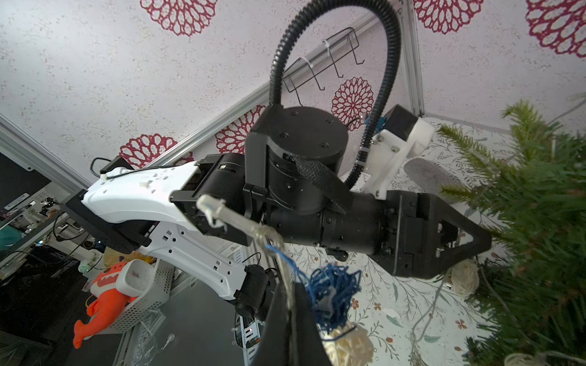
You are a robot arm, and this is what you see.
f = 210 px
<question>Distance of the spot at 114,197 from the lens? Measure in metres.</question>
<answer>Roughly 0.250 m</answer>
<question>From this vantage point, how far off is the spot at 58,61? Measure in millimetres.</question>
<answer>Roughly 442 mm</answer>
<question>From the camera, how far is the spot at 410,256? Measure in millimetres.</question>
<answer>Roughly 170 mm</answer>
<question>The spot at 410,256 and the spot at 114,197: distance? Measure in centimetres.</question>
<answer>Roughly 32.8 cm</answer>
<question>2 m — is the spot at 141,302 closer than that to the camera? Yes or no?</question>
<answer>Yes</answer>
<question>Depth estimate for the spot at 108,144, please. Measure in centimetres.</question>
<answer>Roughly 53.3 cm</answer>
